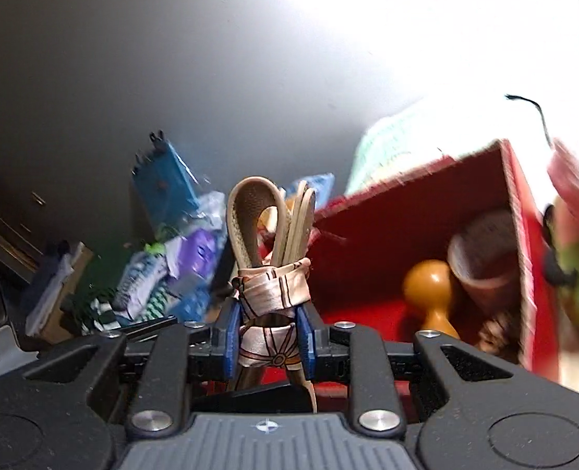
- the surface at (316, 185) rearward offset from the surface at (486, 284): 0.489 m
- measured depth of the surface at (104, 152): 1.088 m
- 3D distance between the surface at (28, 242) and the surface at (20, 408): 2.604 m
